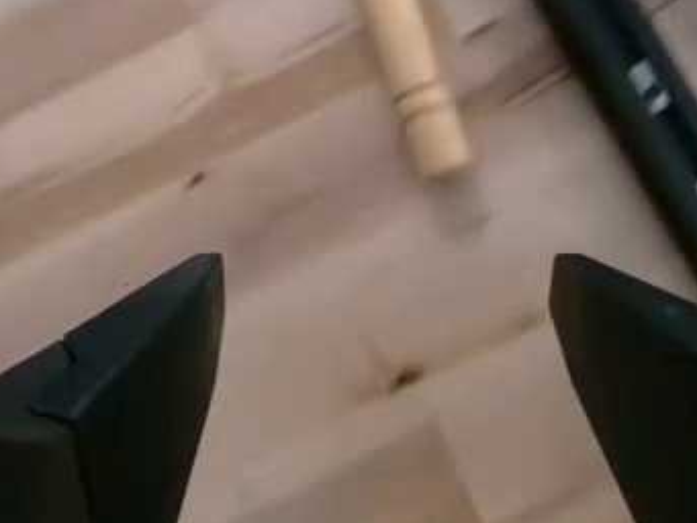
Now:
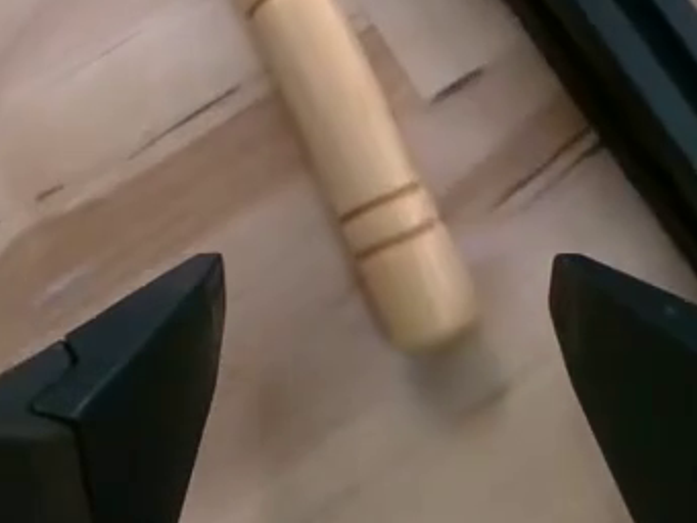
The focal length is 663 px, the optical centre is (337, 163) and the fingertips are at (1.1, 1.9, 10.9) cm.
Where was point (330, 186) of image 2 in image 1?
[390, 84]
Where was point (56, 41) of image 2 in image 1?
out of view
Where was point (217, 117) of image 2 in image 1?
[331, 39]
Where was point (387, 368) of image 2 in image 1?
[414, 194]
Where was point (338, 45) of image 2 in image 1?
[403, 0]
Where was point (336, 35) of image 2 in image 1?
out of view
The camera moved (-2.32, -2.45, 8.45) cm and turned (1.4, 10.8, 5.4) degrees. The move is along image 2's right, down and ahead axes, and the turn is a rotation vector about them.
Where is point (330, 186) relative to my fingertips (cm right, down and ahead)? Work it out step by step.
Same point in image 1: (390, 84)
Lens distortion: small
Without the rotation = (390, 84) rotated by (-1.4, -10.8, -5.4) degrees = (258, 101)
Shift in y = 101 - 186 = -85 px
Pixels from centre = 101 - 163 = -62 px
Depth = (focal length · move down - pixels from centre · move ahead) / shift = (663 · (-2.45) - (-62) · 8.45) / (-85) = (-1624.35 - (-523.9)) / (-85) = -1100.45 / (-85) = 12.9 cm
Right of the camera = (x - centre x) · depth / focal length = (330 - 337) · 12.9 / 663 = -0.1 cm
Down from the camera = (y - centre y) · depth / focal length = (186 - 163) · 12.9 / 663 = 0.4 cm
Offset = (right, down, depth) - fingertips = (-0.1, 0.4, 12.9) - (1.1, 1.9, 10.9) = (-1.2, -1.5, 2.0) cm
Between the fingers? no
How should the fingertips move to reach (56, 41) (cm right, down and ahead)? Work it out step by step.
Same point in image 1: out of view, so can't triangulate
Depth by eye ≈ 13.5 cm
Right of the camera = (x - centre x) · depth / focal length = (56 - 337) · 13.5 / 663 = -5.7 cm
Down from the camera = (y - centre y) · depth / focal length = (41 - 163) · 13.5 / 663 = -2.5 cm
Offset = (right, down, depth) - fingertips = (-5.7, -2.5, 13.5) - (1.1, 1.9, 10.9) = (-6.8, -4.4, 2.6) cm
Between the fingers? no
